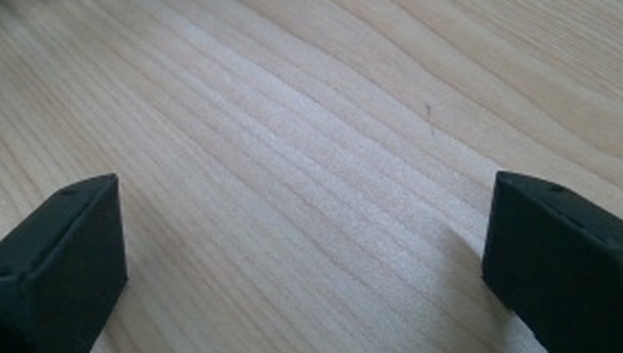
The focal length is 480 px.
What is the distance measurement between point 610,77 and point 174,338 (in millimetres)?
159

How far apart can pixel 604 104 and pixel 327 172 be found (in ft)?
0.302

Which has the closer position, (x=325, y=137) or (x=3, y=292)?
(x=3, y=292)

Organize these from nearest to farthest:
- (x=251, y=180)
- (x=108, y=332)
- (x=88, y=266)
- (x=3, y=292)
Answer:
1. (x=3, y=292)
2. (x=88, y=266)
3. (x=108, y=332)
4. (x=251, y=180)

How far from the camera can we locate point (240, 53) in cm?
16.5

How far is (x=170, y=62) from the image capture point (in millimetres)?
162

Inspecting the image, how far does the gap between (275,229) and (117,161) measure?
55 millimetres

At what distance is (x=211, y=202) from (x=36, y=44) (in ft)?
0.307

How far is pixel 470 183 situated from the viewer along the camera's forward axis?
14.6 cm

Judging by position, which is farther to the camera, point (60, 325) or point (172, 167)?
point (172, 167)

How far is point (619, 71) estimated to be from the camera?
167 mm

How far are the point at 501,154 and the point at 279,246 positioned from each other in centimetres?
7.3

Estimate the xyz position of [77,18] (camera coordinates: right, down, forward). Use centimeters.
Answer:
(-8.8, -6.0, 17.0)

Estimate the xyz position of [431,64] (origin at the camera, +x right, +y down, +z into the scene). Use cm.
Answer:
(4.0, -3.8, 16.5)

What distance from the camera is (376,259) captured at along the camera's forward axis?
13.4cm

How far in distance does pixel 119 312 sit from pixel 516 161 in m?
0.122

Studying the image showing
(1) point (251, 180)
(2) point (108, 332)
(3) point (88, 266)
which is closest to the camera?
(3) point (88, 266)

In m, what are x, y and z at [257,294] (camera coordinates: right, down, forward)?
(-0.015, 0.032, 0.129)

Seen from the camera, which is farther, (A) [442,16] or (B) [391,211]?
(A) [442,16]

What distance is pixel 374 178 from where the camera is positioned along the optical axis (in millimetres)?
145

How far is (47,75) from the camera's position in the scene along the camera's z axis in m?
0.158

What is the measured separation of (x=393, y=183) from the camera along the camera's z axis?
5.69 inches

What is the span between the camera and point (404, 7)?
0.177 meters
